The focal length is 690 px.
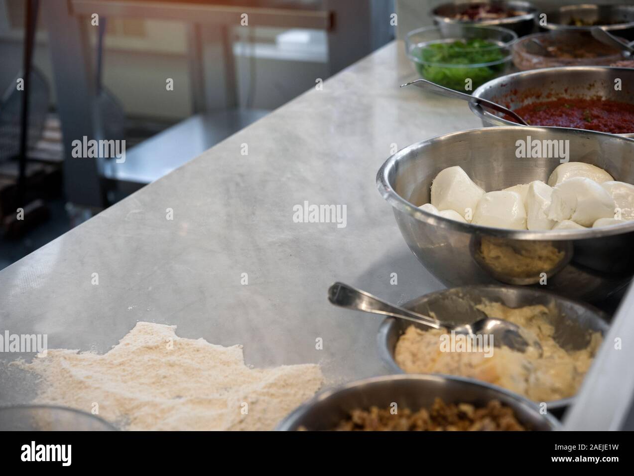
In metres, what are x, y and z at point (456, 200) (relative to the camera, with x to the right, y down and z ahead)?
(0.21, -0.06, 1.04)

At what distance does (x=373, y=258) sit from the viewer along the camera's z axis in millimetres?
1167

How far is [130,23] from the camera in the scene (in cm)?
389

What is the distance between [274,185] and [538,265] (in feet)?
2.32

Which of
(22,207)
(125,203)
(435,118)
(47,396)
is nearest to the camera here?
(47,396)

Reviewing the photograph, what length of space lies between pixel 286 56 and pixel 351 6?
3.20ft

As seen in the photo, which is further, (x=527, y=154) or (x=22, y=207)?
(x=22, y=207)

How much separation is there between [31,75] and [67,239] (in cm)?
271

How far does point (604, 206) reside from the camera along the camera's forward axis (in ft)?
3.03

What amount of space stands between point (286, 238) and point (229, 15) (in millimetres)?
1804

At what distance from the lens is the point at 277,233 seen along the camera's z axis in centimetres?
126

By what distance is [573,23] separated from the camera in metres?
2.20

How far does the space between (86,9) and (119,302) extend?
7.14 feet

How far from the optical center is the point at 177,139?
3597 mm

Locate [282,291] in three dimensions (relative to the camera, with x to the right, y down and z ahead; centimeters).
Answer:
(-5, 8, 109)

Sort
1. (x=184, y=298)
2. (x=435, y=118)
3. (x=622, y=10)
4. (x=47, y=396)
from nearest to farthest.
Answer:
(x=47, y=396) < (x=184, y=298) < (x=435, y=118) < (x=622, y=10)

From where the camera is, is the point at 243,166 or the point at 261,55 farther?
the point at 261,55

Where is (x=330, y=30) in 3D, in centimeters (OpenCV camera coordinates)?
(6, -83, 275)

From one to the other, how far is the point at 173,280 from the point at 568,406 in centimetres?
65

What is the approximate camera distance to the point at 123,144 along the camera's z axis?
11.6ft

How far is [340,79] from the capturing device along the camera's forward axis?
7.12 feet

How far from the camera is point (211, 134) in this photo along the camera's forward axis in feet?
11.7

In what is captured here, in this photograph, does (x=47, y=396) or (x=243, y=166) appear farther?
(x=243, y=166)
